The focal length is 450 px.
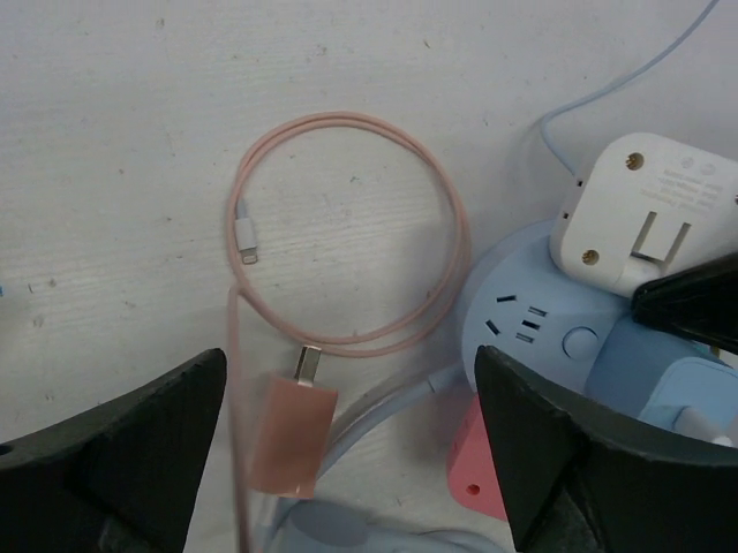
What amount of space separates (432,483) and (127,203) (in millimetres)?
199

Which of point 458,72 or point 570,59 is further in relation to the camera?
point 570,59

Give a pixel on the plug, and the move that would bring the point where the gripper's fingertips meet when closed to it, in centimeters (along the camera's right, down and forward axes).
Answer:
[646,213], offset (10.4, -4.8, 1.0)

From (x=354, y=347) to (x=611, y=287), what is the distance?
118mm

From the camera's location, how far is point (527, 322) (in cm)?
19.0

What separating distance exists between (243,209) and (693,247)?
184 millimetres

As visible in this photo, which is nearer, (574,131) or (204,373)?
(204,373)

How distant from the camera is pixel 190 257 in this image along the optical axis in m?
0.203

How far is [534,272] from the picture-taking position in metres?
0.186

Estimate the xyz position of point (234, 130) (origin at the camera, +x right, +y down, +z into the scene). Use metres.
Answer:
(-0.067, -0.071, 0.212)

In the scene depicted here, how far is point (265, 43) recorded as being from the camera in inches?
8.63

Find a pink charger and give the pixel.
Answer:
[294, 432]

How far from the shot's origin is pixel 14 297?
18.1cm

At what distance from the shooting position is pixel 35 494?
0.063 meters

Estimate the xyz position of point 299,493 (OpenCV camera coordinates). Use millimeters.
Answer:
(-30, 82, 171)

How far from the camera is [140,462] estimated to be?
92mm

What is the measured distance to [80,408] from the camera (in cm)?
18.6

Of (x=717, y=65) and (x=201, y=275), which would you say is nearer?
(x=201, y=275)

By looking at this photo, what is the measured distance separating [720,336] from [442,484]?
14.4 centimetres
